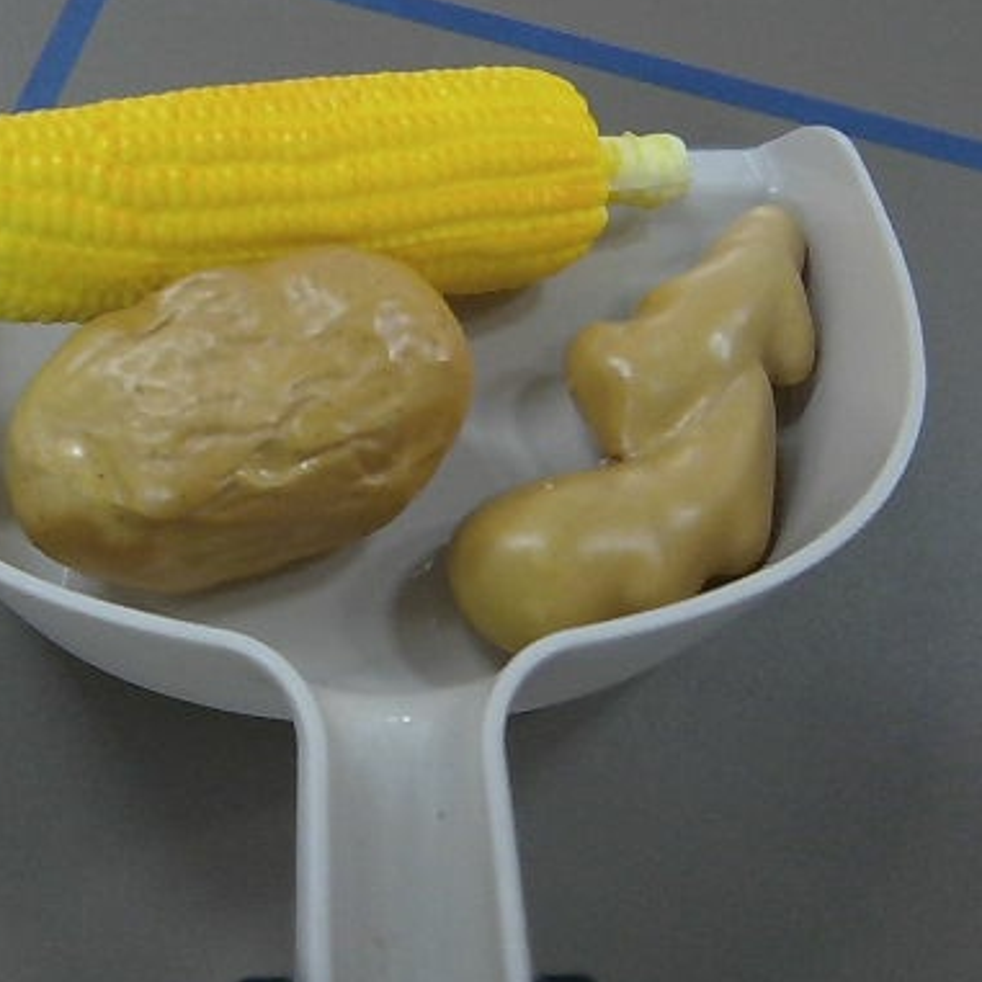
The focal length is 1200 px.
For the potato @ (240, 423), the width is 5.6 centimeters.
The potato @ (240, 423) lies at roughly 20.6 centimeters from the camera.
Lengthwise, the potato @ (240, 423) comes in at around 8.6 centimeters.
